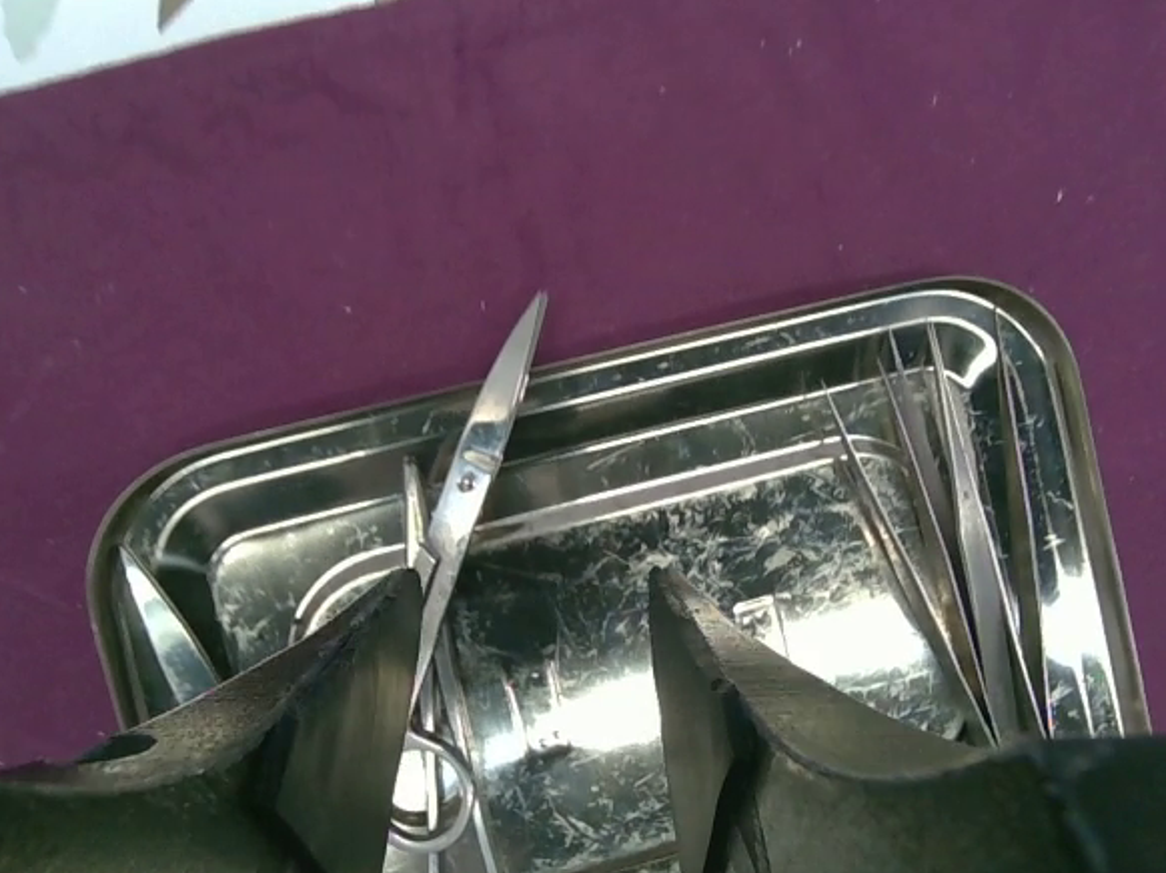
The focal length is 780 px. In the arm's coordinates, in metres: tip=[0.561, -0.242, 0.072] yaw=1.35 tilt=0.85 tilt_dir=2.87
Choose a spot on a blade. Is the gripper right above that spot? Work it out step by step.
Blade: pixel (489, 427)
Spot straight below the gripper: (533, 549)
Error right in the picture ≈ -0.011 m
Error up in the picture ≈ 0.029 m
Picture right, in the arm's axes = (cos(yaw), sin(yaw)) = (cos(1.35), sin(1.35)) = (0.219, 0.976)
Picture up, in the arm's axes = (-sin(yaw), cos(yaw)) = (-0.976, 0.219)
Move = error right * picture right + error up * picture up = -0.011 * (0.219, 0.976) + 0.029 * (-0.976, 0.219) = (-0.031, -0.004) m
Goal = tip + move = (0.561, -0.242) + (-0.031, -0.004) = (0.530, -0.246) m
Length of the move = sqrt((-0.031)^2 + (-0.004)^2) = 0.031 m
Lined up (within 0.02 m)? 0.031 >= 0.02, so no
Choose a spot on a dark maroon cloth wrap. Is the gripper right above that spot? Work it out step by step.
Dark maroon cloth wrap: pixel (261, 231)
Spot straight below the gripper: (533, 549)
Error right in the picture ≈ -0.066 m
Error up in the picture ≈ 0.076 m
Picture right, in the arm's axes = (cos(yaw), sin(yaw)) = (cos(1.35), sin(1.35)) = (0.219, 0.976)
Picture up, in the arm's axes = (-sin(yaw), cos(yaw)) = (-0.976, 0.219)
Move = error right * picture right + error up * picture up = -0.066 * (0.219, 0.976) + 0.076 * (-0.976, 0.219) = (-0.089, -0.048) m
Goal = tip + move = (0.561, -0.242) + (-0.089, -0.048) = (0.472, -0.290) m
Length of the move = sqrt((-0.089)^2 + (-0.048)^2) = 0.101 m
Lined up (within 0.02 m)? 0.101 >= 0.02, so no
